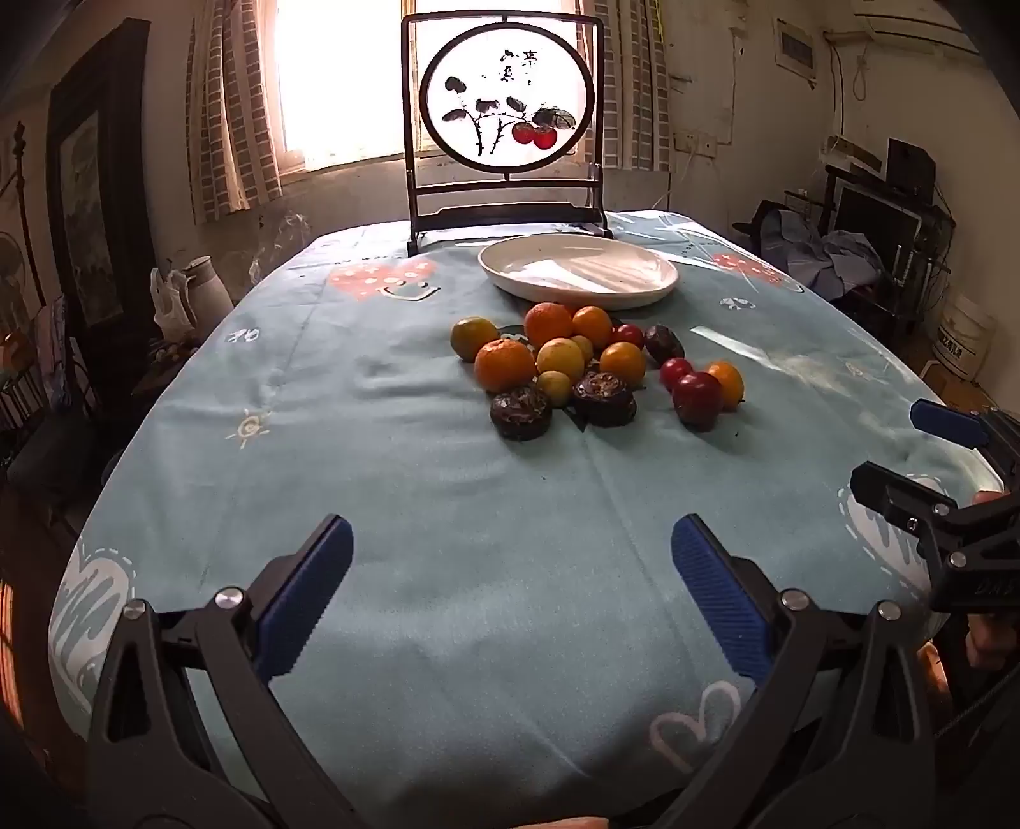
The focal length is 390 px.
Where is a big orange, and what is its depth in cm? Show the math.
Position in the image: (547, 321)
Edge pixels: (525, 330), (569, 314)
Span in the image = √((569 − 525)² + (330 − 314)²) = 47 px
Actual span ≈ 4.2 cm
Depth = focal length × actual span ÷ span in the image = 390 × 4.2 ÷ 47 = 34.9 cm
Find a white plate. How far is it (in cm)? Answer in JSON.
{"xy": [572, 269], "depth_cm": 51.4}
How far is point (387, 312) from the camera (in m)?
0.417
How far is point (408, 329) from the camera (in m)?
0.383
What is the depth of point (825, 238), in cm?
100.0
